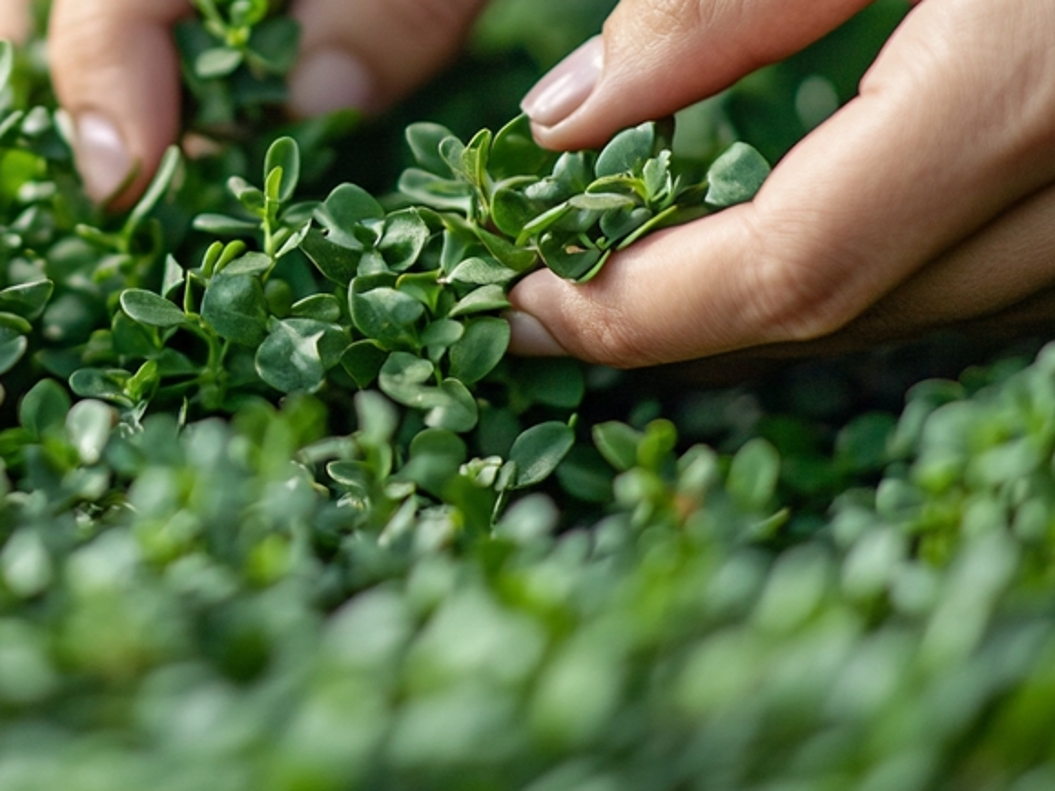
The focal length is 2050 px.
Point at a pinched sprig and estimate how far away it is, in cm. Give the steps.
Location: (565, 192)
Opposite edges: (405, 192), (755, 192)
Span in the image = 755 - 405 = 350 px
Physical span ≈ 4.6 cm
Distance = focal length * physical span / span in the image = 2050 * 4.6 / 350 = 26.9 cm
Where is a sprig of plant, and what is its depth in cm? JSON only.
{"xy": [235, 57], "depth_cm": 30.4}
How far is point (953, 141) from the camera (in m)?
0.26
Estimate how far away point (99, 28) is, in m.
0.31
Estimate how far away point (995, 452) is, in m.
0.24
